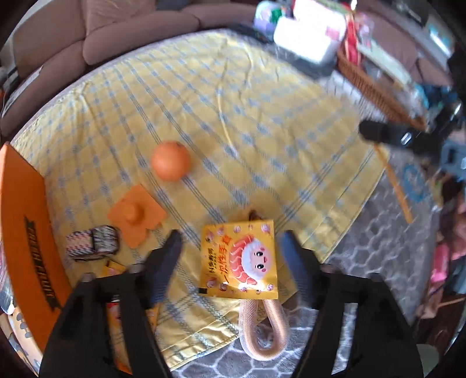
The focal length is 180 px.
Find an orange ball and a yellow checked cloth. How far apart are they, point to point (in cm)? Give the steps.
Orange ball: pixel (171, 160), depth ≈ 15.2 cm
Yellow checked cloth: pixel (233, 116), depth ≈ 22.5 cm
Difference in the image plane ≈ 8.9 cm
Depth difference = 22.5 - 15.2 = 7.3 cm
Total distance = √(difference in the image plane² + depth difference²) = √(8.9² + 7.3²) = 11.5 cm
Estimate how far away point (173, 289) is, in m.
0.132
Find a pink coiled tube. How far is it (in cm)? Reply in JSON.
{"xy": [262, 329], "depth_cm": 12.4}
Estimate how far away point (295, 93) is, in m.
0.270
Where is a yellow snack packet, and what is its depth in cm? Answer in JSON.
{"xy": [239, 259], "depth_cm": 12.4}
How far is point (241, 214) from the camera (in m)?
0.170
